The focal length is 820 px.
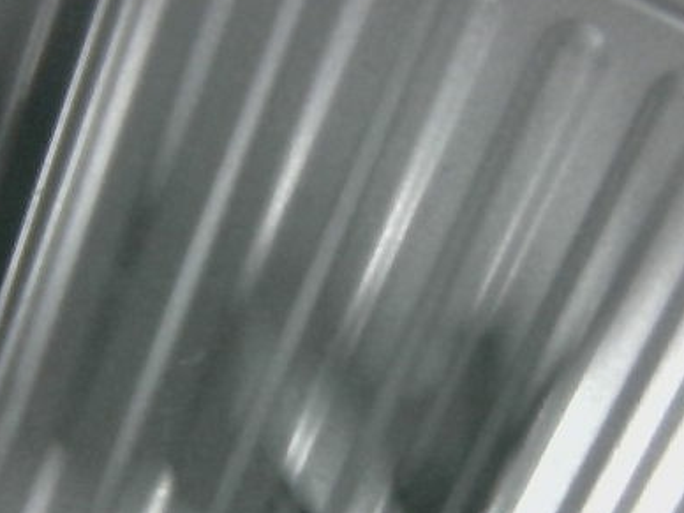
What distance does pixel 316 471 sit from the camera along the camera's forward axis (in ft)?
0.492

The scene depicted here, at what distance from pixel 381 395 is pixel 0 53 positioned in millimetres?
87

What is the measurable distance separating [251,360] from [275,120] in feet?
0.139

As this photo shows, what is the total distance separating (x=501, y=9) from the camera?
0.138 meters

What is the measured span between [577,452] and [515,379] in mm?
19

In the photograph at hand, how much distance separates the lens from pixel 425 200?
5.61 inches

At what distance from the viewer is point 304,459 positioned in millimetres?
149

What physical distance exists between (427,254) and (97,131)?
60 mm

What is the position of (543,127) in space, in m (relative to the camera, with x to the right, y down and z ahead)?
(0.034, -0.022, 0.141)

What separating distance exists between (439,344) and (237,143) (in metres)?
0.050

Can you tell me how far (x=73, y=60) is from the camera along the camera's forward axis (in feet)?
0.448

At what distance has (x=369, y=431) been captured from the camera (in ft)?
0.489

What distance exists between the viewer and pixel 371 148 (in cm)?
14.1

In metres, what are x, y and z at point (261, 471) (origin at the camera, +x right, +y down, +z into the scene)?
(-0.015, 0.040, 0.150)

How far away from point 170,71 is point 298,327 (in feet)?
0.159

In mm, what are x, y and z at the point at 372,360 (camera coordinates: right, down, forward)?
(6, 19, 147)

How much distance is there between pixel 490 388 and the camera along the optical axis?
5.85 inches

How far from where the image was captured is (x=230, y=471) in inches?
5.88
